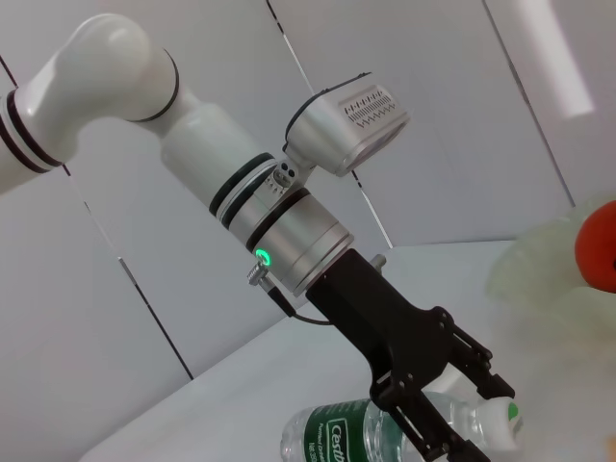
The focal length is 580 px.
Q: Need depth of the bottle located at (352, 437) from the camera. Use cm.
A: ~40 cm
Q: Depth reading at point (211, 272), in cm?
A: ~92 cm
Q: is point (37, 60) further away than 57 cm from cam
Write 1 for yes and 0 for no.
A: 1
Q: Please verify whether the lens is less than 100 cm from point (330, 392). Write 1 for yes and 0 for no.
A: 1
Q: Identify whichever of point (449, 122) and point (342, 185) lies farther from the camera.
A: point (342, 185)
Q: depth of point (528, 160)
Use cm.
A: ~68 cm
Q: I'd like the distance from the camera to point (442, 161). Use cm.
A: ~81 cm
